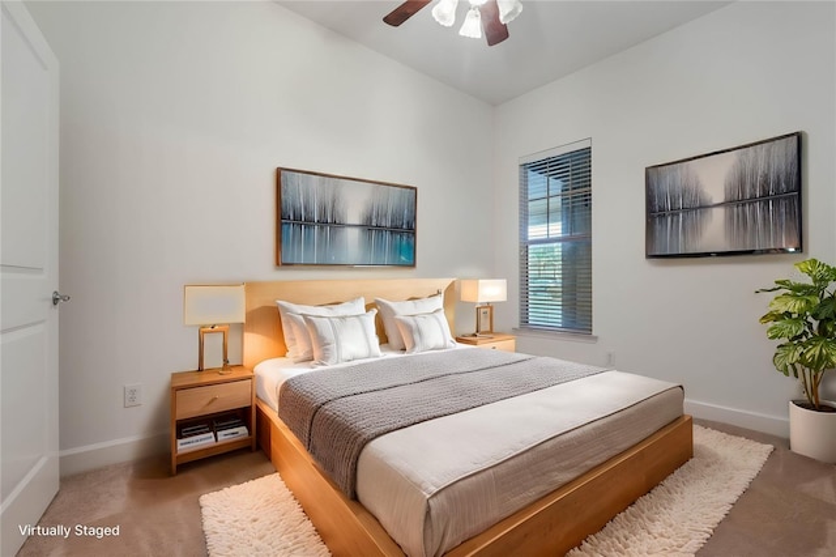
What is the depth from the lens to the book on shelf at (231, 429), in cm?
244.1
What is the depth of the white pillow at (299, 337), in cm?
260.7
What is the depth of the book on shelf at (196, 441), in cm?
227.1
